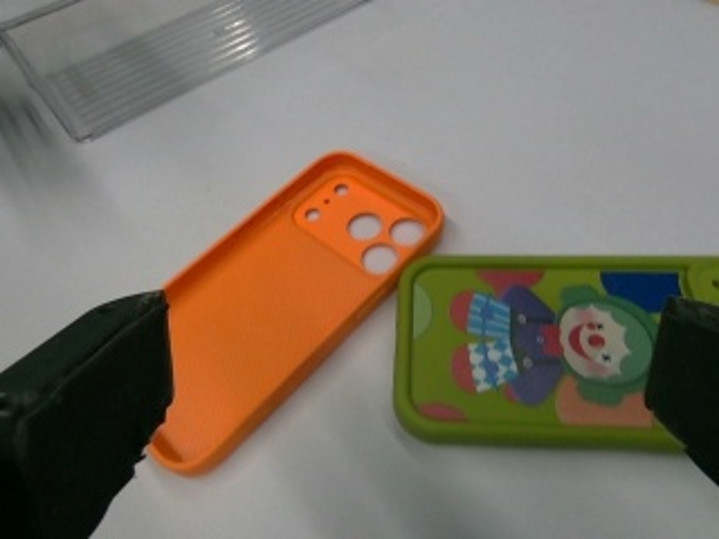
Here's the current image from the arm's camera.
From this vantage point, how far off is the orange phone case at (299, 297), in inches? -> It's about 8.3 in away.
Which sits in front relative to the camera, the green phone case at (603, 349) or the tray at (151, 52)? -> The nearer one is the green phone case.
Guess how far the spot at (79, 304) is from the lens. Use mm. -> 226 mm from the camera.
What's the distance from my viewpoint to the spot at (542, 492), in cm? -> I'd say 15.8 cm.
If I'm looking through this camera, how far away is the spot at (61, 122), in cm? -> Approximately 30.5 cm.
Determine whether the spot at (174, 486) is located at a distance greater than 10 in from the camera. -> no
